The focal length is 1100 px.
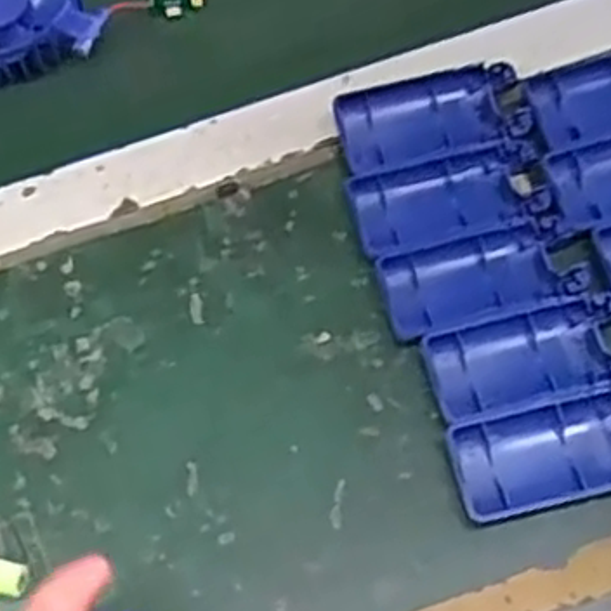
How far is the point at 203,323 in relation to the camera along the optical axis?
52.5cm

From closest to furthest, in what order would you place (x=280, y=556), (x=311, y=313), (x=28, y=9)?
1. (x=280, y=556)
2. (x=311, y=313)
3. (x=28, y=9)

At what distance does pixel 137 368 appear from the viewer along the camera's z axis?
0.516 metres

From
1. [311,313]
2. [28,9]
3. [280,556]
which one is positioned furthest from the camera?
[28,9]

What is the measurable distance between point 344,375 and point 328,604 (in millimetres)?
106

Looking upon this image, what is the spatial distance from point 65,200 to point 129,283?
0.188 ft

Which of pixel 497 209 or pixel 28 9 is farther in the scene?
pixel 28 9

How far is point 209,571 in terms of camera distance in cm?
47.7

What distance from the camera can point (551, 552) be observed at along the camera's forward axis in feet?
1.568

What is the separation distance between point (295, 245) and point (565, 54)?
0.573ft

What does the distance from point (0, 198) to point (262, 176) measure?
0.134 m

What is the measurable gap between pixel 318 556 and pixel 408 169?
0.196m

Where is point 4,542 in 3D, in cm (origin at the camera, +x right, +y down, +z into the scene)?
(-13.4, 10.6, 48.4)

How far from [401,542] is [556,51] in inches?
10.61

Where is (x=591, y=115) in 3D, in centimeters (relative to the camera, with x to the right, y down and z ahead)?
(14.4, -9.6, 55.9)

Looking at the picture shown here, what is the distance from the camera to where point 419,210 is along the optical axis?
0.544 meters

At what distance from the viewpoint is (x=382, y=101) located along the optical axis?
0.568 meters

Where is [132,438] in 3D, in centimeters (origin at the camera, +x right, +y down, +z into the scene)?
(-8.0, 6.1, 50.3)

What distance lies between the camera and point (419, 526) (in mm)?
484

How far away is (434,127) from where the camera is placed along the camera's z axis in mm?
557

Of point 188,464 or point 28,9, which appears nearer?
point 188,464

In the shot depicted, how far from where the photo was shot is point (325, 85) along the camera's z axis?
57.5 centimetres

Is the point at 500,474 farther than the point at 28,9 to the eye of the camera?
No
